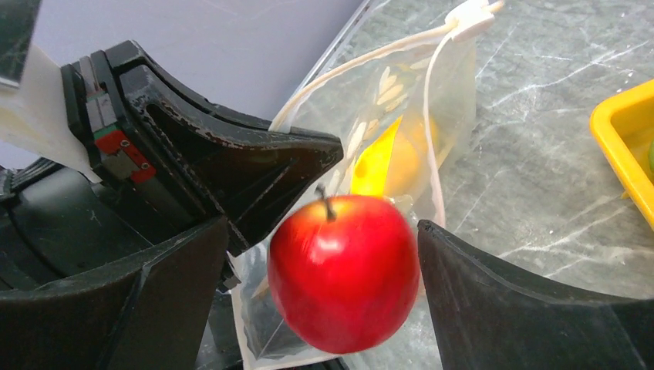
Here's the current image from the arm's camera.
Q: What's the depth to point (389, 32) in metres? No need to be exact.
A: 0.44 m
Q: Which of the two, point (303, 237) or point (557, 46), is further from the camera?
A: Point (557, 46)
Q: Give the 3D distance separating point (224, 150) and point (303, 237). Use metres. No need to be exact.
A: 0.05 m
Q: Which object has the greater depth, point (123, 210) or point (224, 150)?
A: Point (224, 150)
Q: How much distance separates the camera from point (144, 112) in metres? No need to be exact.
A: 0.11 m
Q: Camera distance of point (391, 269) in metres? No need to be exact.
A: 0.14 m
Q: dist point (557, 46) to point (391, 269) in metres? No need to be exact.
A: 0.32 m
Q: Please give distance of point (144, 112) from point (389, 32). Use metres. No need to be exact.
A: 0.40 m
